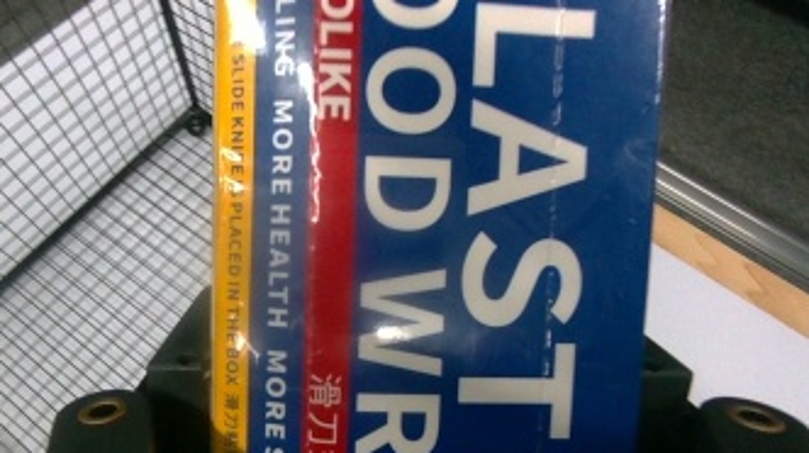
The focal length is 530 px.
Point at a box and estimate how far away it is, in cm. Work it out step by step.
Location: (437, 140)
Endpoints: (215, 289), (644, 292)
Size in pixels = sqrt((644 - 215)**2 + (292 - 289)**2) = 429 px
True size ~ 4.5 cm
Depth = focal length * true size / size in pixels = 530 * 4.5 / 429 = 5.6 cm
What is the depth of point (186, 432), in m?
0.065
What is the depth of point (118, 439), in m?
0.059
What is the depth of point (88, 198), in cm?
37.5
